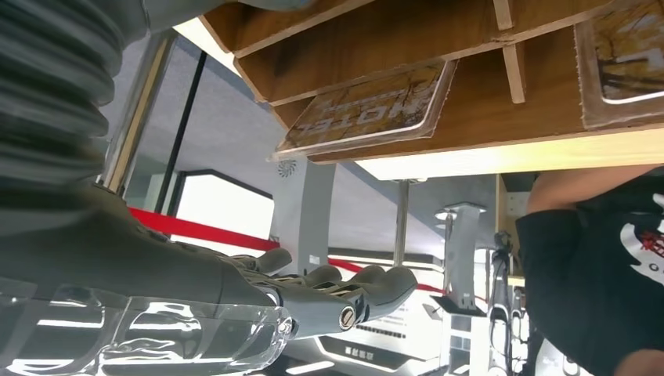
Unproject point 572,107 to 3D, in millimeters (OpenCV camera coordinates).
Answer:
(73, -26, 101)

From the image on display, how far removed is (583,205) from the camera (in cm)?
73.3

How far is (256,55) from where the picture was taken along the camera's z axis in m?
0.144

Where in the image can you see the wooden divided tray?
[407,48]

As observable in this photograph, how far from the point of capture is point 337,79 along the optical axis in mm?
127

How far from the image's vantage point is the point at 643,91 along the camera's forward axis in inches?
2.42

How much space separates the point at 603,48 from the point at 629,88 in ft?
0.053

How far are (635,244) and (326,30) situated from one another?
79.3cm

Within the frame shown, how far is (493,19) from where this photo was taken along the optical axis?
97 mm

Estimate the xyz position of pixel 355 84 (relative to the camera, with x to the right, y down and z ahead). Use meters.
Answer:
(0.009, -0.040, 0.125)

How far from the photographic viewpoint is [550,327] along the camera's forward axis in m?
0.688

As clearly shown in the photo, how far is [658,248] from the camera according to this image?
619 mm

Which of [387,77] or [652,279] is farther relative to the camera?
[652,279]

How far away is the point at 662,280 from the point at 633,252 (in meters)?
0.059

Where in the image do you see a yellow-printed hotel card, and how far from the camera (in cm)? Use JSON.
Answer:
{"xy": [368, 110], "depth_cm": 10.6}

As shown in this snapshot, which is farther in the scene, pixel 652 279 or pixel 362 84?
pixel 652 279

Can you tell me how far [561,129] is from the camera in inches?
3.95

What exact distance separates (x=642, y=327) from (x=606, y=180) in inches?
10.83

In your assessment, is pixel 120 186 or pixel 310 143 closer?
pixel 310 143
